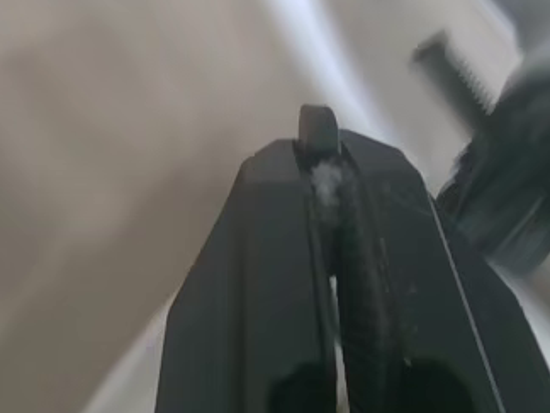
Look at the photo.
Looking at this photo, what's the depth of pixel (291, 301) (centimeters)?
About 6.3 centimeters

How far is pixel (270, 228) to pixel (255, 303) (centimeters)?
About 1.0 centimeters

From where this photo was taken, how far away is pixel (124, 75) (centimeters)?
About 18.3 centimeters

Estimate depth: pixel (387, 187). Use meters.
About 0.076 meters

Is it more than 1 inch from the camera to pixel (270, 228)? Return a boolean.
True

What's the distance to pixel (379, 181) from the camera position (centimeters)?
About 7.8 centimeters

